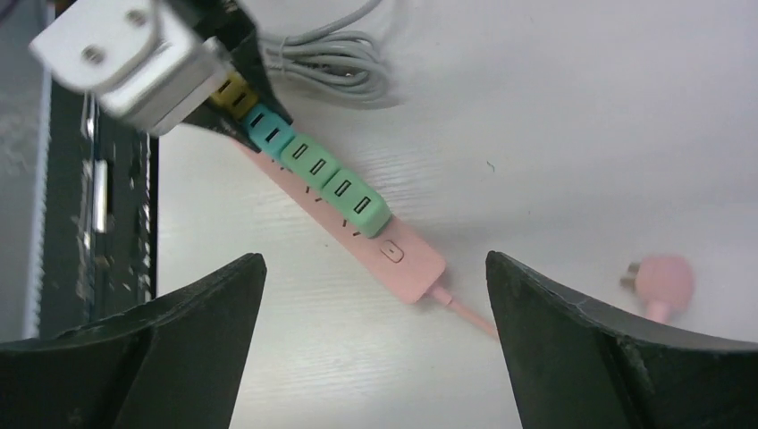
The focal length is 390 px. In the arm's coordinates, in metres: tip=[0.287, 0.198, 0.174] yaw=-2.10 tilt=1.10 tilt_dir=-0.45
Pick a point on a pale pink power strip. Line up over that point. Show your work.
Pale pink power strip: pixel (396, 255)
Spot straight below the gripper: (403, 278)
Error right in the image ≈ -0.006 m
Error up in the image ≈ 0.018 m
Image right, in the arm's axes = (cos(yaw), sin(yaw)) = (cos(-2.10), sin(-2.10)) = (-0.505, -0.863)
Image up, in the arm's axes = (-sin(yaw), cos(yaw)) = (0.863, -0.505)
Move = error right × image right + error up × image up = -0.006 × (-0.505, -0.863) + 0.018 × (0.863, -0.505) = (0.019, -0.004) m
New position = tip + move = (0.287, 0.198) + (0.019, -0.004) = (0.306, 0.194) m
Distance to move = √(0.019² + (-0.004)²) = 0.019 m
Lined up before moving (within 0.02 m)? 0.019 < 0.02, so yes
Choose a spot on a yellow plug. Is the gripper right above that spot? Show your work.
Yellow plug: pixel (235, 97)
Spot straight below the gripper: (403, 278)
Error right in the image ≈ -0.117 m
Error up in the image ≈ 0.129 m
Image right, in the arm's axes = (cos(yaw), sin(yaw)) = (cos(-2.10), sin(-2.10)) = (-0.505, -0.863)
Image up, in the arm's axes = (-sin(yaw), cos(yaw)) = (0.863, -0.505)
Move = error right × image right + error up × image up = -0.117 × (-0.505, -0.863) + 0.129 × (0.863, -0.505) = (0.170, 0.036) m
New position = tip + move = (0.287, 0.198) + (0.170, 0.036) = (0.457, 0.234) m
Distance to move = √(0.170² + 0.036²) = 0.174 m
Lined up (within 0.02 m)? 0.174 ≥ 0.02, so no
